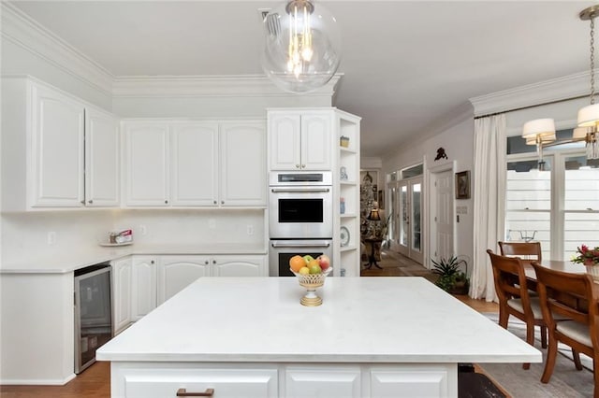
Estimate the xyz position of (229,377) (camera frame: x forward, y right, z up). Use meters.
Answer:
(1.04, -0.24, -0.63)

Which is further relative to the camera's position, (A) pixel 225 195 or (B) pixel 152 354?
(A) pixel 225 195

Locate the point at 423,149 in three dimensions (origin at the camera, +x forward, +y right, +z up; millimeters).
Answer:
(6168, 2587, 1025)

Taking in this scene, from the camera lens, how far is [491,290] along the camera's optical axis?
4.01m

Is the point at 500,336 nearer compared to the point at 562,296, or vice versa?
the point at 500,336

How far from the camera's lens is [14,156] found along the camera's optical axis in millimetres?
2174

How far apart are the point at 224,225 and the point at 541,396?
10.5 feet

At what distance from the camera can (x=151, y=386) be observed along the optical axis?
1.04m

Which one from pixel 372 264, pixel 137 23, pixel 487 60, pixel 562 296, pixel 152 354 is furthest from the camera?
pixel 372 264

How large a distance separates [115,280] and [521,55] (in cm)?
450

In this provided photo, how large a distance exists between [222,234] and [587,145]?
11.5 ft

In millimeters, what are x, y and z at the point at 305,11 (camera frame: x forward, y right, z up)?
(1323, 27, 840)

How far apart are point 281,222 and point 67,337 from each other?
1.95 m

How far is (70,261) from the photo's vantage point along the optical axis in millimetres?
2473

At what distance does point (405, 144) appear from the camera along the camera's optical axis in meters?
7.06

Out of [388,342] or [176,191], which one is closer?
[388,342]

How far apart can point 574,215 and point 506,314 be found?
6.19 ft

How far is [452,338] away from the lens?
109 centimetres

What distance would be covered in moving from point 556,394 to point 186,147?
3.82 metres

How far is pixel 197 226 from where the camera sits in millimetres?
3615

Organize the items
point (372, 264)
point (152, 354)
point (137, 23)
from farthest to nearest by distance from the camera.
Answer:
point (372, 264) → point (137, 23) → point (152, 354)

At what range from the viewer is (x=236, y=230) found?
360 cm

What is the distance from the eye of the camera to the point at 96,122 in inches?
113
